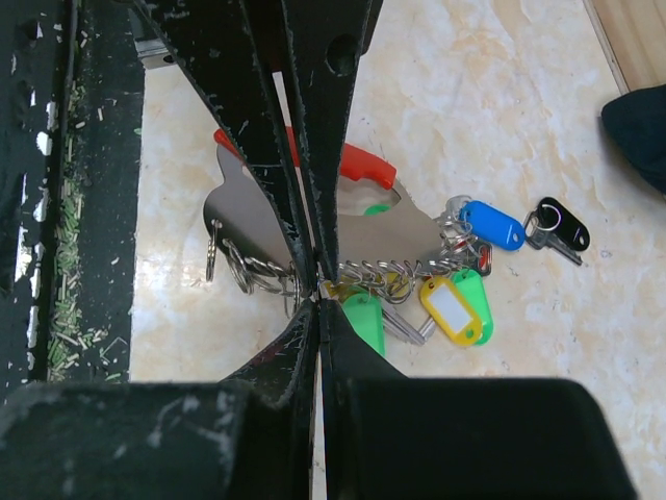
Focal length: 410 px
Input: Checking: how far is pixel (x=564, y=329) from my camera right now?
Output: 27.4 cm
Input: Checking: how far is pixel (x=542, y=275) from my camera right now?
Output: 27.4 cm
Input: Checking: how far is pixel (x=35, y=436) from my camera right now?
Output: 3.1 cm
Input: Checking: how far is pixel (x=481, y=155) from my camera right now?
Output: 27.3 cm
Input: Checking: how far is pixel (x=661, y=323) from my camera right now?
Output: 29.6 cm
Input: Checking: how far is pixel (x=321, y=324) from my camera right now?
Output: 11.7 cm
